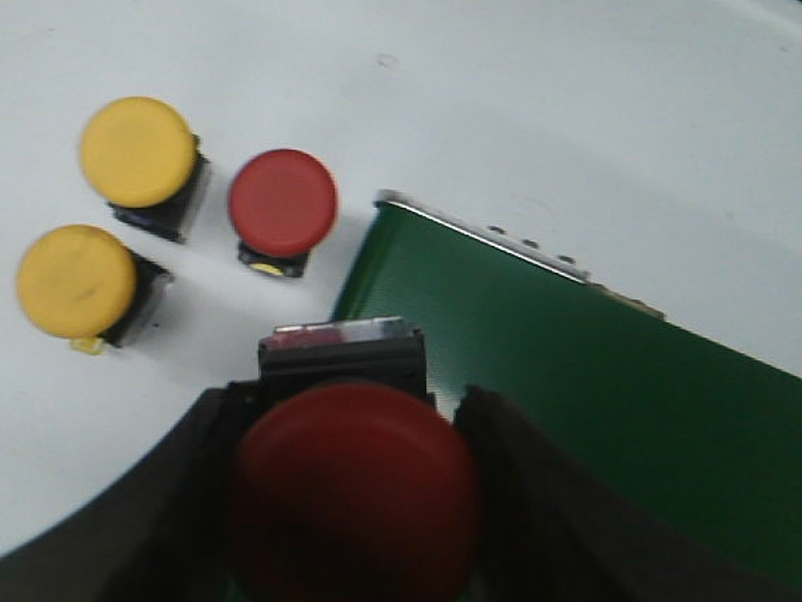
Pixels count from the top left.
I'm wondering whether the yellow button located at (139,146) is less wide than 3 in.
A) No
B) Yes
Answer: B
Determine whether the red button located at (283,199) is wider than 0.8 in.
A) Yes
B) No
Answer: A
